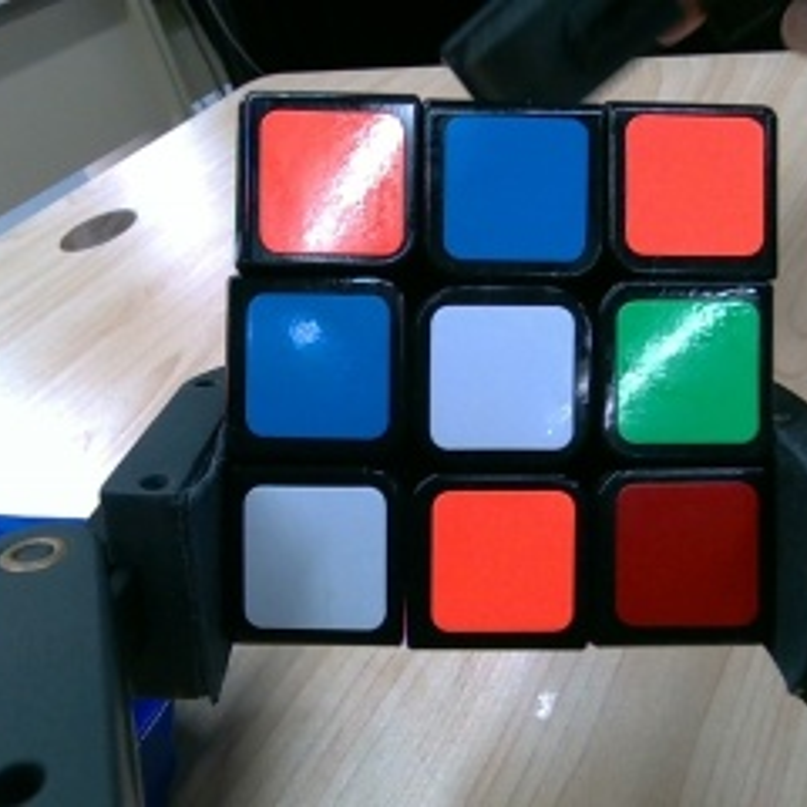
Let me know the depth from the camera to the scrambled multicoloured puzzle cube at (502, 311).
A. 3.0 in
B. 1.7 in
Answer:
A
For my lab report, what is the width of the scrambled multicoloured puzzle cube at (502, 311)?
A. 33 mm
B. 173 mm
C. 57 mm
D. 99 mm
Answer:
C
